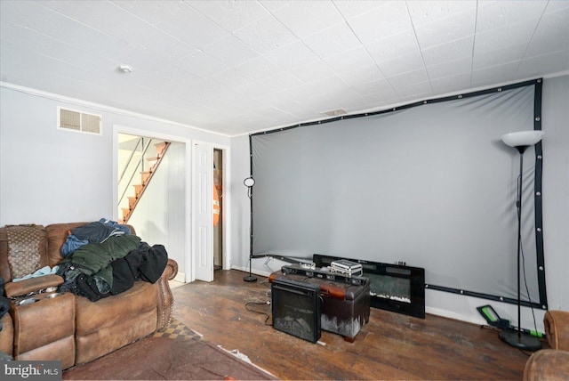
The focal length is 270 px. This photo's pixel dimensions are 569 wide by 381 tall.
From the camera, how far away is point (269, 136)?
171 inches

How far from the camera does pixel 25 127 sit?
103 inches

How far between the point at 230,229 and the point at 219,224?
1.10 feet

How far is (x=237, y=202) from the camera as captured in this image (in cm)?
473

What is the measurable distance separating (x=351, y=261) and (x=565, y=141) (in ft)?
7.65

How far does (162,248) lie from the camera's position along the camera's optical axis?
261 cm

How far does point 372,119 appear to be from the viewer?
3371 mm

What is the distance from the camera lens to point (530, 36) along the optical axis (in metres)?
1.82

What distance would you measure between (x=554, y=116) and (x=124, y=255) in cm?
410

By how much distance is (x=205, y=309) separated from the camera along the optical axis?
3121mm

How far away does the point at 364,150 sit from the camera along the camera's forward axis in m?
3.43

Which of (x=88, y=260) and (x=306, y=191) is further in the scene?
(x=306, y=191)

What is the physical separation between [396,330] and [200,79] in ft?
10.0

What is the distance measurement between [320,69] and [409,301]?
261 cm

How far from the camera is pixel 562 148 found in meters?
2.39

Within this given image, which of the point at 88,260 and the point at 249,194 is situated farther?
the point at 249,194

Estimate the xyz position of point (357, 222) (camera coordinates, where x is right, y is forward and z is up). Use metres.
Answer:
(0.95, 3.45, -0.41)

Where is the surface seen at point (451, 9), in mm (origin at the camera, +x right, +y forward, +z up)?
(963, 1535, 1045)

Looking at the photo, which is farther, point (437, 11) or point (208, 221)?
point (208, 221)

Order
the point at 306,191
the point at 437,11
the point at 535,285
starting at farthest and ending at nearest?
the point at 306,191
the point at 535,285
the point at 437,11

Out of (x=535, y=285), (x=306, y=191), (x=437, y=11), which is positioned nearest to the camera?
(x=437, y=11)

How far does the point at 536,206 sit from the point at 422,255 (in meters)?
1.11

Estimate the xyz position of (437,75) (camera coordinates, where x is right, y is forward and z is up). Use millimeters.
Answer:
(1401, 2428, 1052)
